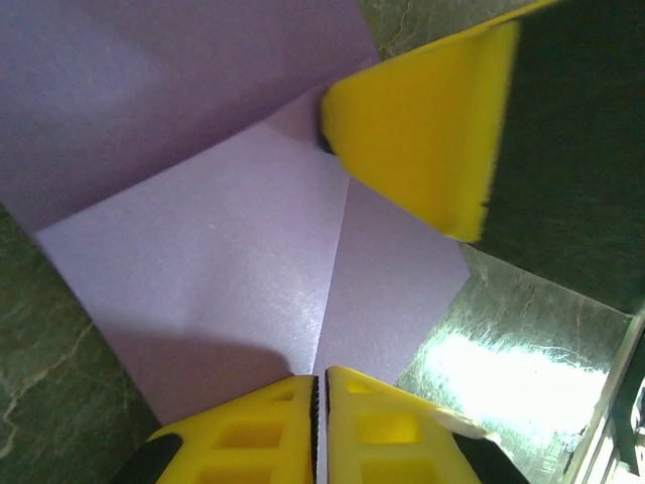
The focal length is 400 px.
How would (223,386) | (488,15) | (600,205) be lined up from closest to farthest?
1. (600,205)
2. (223,386)
3. (488,15)

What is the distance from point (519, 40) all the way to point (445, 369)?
0.11 m

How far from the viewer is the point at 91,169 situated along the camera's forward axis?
6.7 cm

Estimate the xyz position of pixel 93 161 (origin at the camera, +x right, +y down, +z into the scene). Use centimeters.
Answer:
(-3.8, -1.4, 6.7)

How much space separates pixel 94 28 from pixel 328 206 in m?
0.06

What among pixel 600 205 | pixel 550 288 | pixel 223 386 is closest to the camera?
pixel 600 205

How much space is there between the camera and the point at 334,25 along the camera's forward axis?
0.320 ft

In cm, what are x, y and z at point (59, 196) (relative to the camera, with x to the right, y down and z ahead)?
(-4.2, -0.8, 6.4)

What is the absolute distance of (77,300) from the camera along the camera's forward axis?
0.218ft

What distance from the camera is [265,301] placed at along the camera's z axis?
0.09m

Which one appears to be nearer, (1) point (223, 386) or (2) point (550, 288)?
(1) point (223, 386)

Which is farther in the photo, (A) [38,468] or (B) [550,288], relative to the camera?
(B) [550,288]

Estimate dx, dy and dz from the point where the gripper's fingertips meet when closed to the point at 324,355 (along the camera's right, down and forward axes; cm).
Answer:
(0.0, -0.6, 0.8)

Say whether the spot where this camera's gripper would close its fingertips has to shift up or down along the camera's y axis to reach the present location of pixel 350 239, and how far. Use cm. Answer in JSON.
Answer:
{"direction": "up", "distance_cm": 3.6}

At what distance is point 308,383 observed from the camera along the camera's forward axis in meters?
0.08

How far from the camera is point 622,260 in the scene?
0.06m

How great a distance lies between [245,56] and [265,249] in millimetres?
41

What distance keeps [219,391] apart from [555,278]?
6.8cm

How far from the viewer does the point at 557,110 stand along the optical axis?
0.06 meters

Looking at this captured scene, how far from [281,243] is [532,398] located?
163 millimetres

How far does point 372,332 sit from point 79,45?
9.4 cm

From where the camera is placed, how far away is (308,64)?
94mm

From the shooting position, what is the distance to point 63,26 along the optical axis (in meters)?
0.06

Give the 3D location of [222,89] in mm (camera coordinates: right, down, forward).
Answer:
(-20, -32, 82)

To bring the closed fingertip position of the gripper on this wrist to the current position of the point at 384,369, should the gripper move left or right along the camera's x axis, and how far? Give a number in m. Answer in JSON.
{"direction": "right", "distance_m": 0.019}

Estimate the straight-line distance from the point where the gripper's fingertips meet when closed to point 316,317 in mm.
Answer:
17
